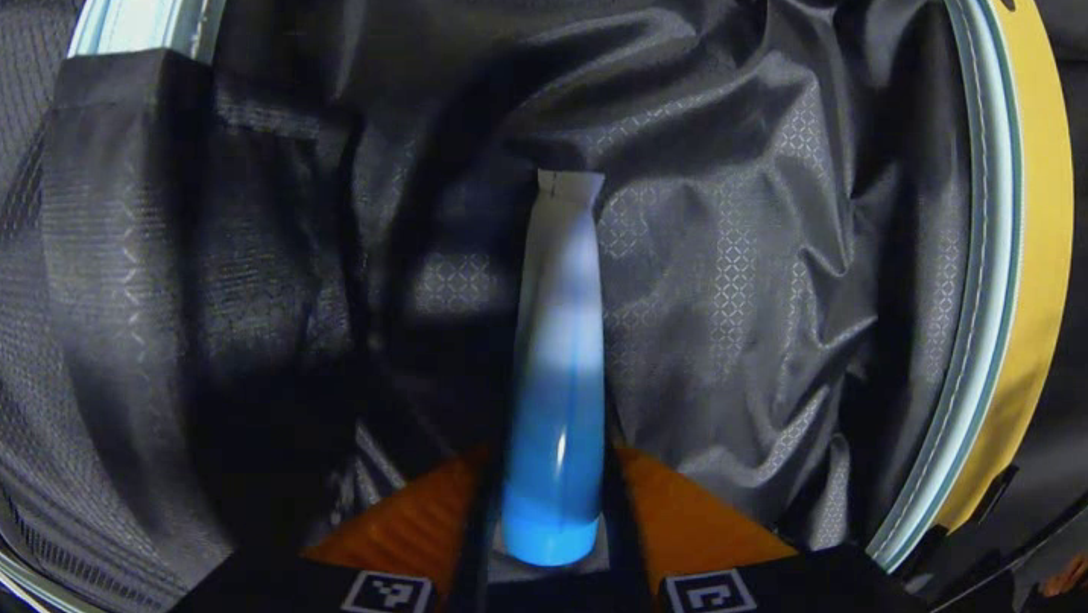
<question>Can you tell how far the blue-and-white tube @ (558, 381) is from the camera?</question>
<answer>Roughly 12 centimetres from the viewpoint.</answer>
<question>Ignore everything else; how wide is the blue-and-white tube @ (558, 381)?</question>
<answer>About 2 centimetres.</answer>
